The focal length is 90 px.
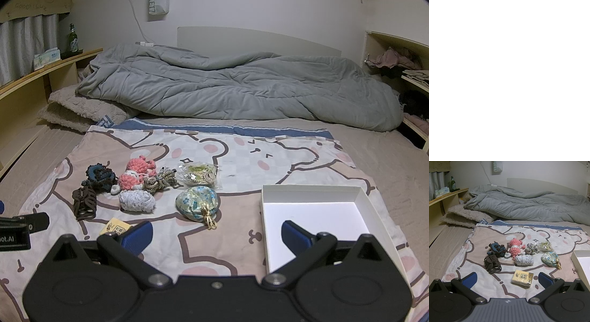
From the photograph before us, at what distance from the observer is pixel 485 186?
905 mm

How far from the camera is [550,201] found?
95.3 centimetres

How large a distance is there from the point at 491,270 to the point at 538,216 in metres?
0.665

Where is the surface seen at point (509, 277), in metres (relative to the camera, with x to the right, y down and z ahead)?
(0.002, 0.143, 0.347)

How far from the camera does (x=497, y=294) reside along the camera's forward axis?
288 mm

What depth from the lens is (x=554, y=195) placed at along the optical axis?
3.285 ft

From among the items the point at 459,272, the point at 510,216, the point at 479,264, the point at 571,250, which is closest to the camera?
the point at 459,272

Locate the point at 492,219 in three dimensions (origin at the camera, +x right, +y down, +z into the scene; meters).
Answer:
(-0.151, -0.205, 0.812)

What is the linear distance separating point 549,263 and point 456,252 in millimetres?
497

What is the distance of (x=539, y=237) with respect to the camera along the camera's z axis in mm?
573

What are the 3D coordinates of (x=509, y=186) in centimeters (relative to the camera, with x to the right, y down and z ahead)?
(0.6, -76.7, 112.2)

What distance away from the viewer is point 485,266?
393 millimetres

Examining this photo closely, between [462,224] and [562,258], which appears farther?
[462,224]

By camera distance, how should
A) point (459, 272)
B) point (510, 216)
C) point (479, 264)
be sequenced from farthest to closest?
point (510, 216) → point (479, 264) → point (459, 272)

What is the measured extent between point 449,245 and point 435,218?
0.602 m

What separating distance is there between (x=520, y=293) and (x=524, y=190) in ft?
4.100

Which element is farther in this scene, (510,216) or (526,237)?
(510,216)

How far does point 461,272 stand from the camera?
1.127 ft

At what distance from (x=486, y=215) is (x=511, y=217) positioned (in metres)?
0.221

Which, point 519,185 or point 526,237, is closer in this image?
point 526,237

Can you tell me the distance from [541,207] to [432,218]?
3.787 ft

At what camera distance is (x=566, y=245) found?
520 mm

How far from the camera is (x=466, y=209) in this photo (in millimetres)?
685
